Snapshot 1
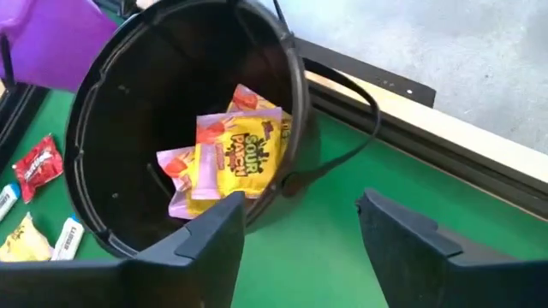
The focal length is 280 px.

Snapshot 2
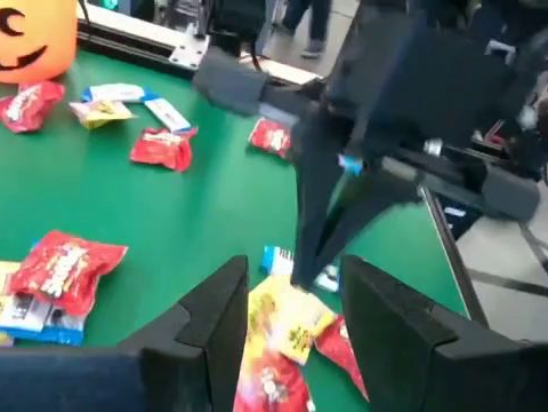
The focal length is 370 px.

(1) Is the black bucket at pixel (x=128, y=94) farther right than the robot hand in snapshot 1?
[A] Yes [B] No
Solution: B
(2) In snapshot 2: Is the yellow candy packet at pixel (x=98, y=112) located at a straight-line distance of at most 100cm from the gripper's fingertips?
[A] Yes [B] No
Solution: A
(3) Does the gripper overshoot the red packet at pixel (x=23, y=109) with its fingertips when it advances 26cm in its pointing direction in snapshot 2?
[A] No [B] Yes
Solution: A
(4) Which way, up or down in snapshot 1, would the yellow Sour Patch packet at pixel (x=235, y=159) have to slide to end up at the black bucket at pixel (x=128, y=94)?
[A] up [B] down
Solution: A
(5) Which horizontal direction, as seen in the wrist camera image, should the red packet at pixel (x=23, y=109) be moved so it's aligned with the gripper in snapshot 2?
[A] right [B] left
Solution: A
